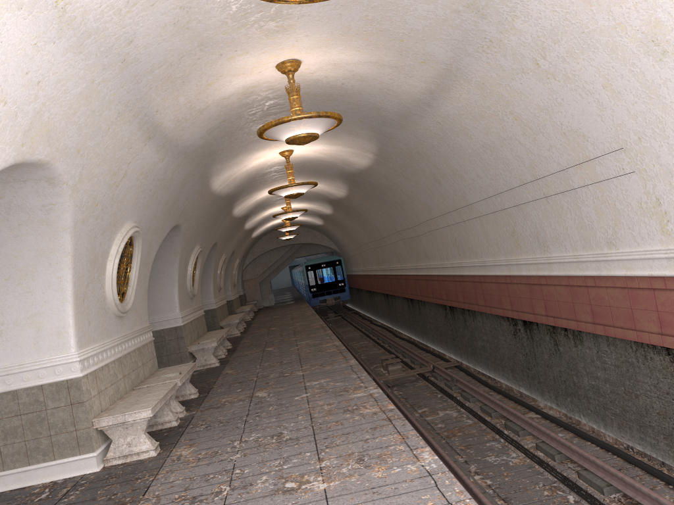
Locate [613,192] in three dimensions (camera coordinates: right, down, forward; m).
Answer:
(2.69, -0.59, 5.68)

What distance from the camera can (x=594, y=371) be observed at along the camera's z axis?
7063 mm

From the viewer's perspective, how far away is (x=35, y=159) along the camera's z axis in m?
4.50

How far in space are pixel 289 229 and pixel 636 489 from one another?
54.4 feet

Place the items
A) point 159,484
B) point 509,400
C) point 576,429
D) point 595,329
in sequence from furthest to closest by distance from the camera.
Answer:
point 509,400
point 576,429
point 595,329
point 159,484

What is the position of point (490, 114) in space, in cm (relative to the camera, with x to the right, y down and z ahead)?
(180, -161, 682)

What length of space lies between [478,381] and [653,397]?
16.4 ft

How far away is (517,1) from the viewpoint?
4.73m

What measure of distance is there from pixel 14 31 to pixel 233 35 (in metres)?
2.45

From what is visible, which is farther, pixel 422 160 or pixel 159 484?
pixel 422 160

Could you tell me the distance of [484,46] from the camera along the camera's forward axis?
18.4 ft

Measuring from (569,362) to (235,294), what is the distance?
1966 centimetres

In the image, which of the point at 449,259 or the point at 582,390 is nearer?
the point at 582,390

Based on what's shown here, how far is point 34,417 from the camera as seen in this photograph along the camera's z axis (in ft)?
19.4

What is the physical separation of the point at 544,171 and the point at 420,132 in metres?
2.47

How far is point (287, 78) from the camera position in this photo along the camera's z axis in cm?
675

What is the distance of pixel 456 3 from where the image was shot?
5.10 meters

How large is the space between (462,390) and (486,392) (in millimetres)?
551

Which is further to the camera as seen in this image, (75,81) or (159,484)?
(159,484)

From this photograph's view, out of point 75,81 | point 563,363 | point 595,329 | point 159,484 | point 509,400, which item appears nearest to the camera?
point 75,81

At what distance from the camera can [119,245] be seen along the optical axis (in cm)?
716

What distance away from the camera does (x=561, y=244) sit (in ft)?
23.1

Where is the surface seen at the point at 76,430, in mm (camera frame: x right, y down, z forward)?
(-2654, 1811, 5936)
